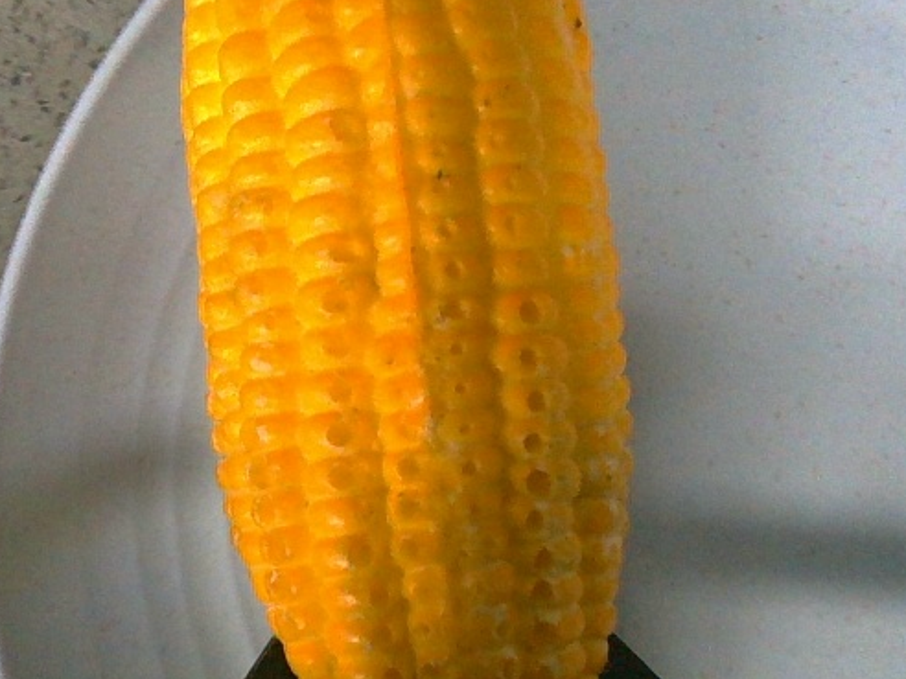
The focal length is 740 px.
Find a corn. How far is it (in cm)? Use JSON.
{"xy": [413, 322], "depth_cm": 6.7}
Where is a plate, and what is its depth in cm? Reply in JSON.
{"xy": [785, 118], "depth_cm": 11.4}
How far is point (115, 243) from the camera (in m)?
0.110
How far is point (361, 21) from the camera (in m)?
0.068
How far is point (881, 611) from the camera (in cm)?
10.8
